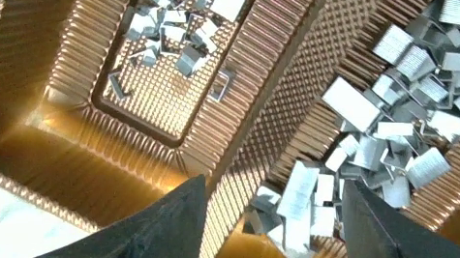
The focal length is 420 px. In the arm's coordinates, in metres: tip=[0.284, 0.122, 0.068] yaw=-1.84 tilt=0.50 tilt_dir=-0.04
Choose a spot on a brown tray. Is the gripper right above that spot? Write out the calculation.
Brown tray: at (22, 122)
Going straight down, the gripper lands at: (280, 170)
Error right in the picture ~ -0.124 m
Error up in the picture ~ 0.006 m
Picture right, in the arm's axes = (cos(yaw), sin(yaw)) = (cos(-1.84), sin(-1.84)) = (-0.266, -0.964)
Picture up, in the arm's axes = (-sin(yaw), cos(yaw)) = (0.964, -0.266)
Move = error right * picture right + error up * picture up = -0.124 * (-0.266, -0.964) + 0.006 * (0.964, -0.266) = (0.039, 0.118) m
Goal = tip + move = (0.284, 0.122) + (0.039, 0.118) = (0.323, 0.240) m
Distance to move = sqrt(0.039**2 + 0.118**2) = 0.124 m
Lined up (within 0.02 m)? 0.124 >= 0.02, so no
